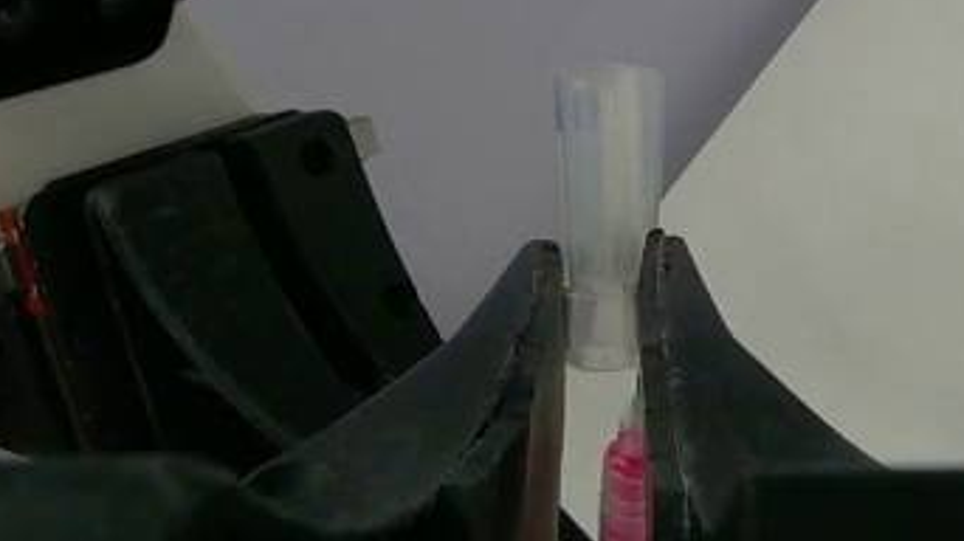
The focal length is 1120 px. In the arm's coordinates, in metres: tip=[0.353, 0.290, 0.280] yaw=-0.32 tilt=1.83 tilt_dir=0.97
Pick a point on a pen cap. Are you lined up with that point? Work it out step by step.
Pen cap: pixel (607, 111)
Spot straight below the gripper: (609, 264)
Gap right in the image ~ 0.016 m
Gap up in the image ~ 0.003 m
Image right, in the arm's axes = (cos(yaw), sin(yaw)) = (cos(-0.32), sin(-0.32)) = (0.949, -0.315)
Image up, in the arm's axes = (-sin(yaw), cos(yaw)) = (0.315, 0.949)
Move = gap right * image right + gap up * image up = 0.016 * (0.949, -0.315) + 0.003 * (0.315, 0.949) = (0.016, -0.002) m
Goal = tip + move = (0.353, 0.290) + (0.016, -0.002) = (0.369, 0.288) m
Length of the move = sqrt(0.016**2 + (-0.002)**2) = 0.016 m
Lined up (within 0.02 m)? 0.016 < 0.02, so yes
